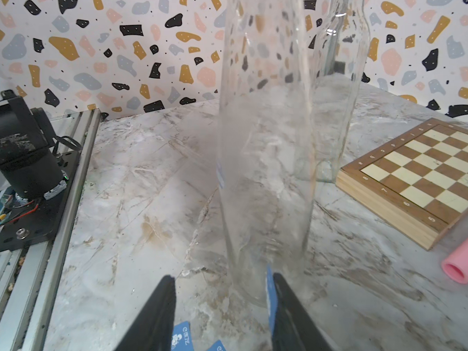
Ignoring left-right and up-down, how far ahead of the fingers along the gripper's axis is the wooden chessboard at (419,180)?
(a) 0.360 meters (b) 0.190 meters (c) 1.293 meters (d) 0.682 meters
b
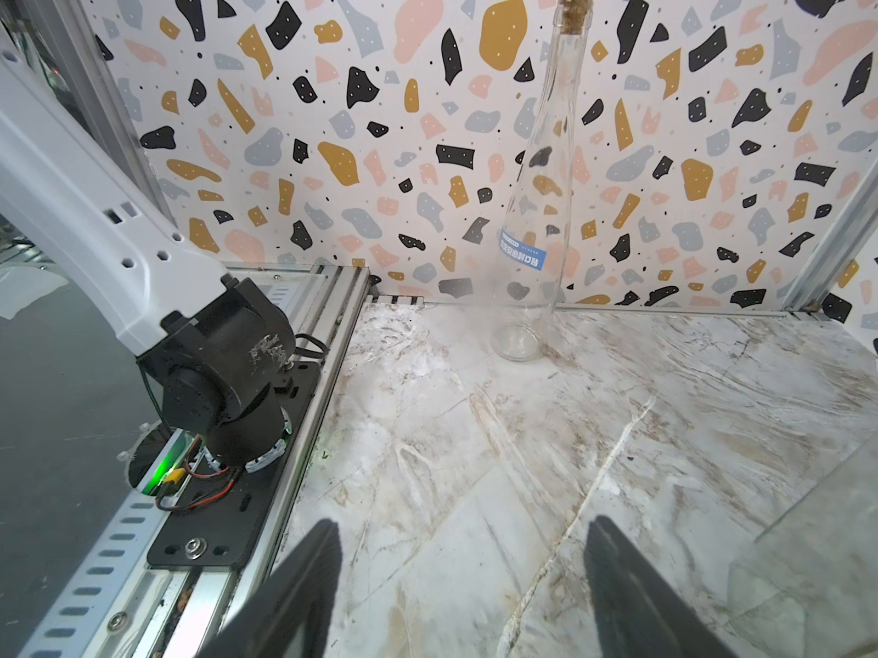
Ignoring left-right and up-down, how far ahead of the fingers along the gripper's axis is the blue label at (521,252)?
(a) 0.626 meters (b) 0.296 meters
b
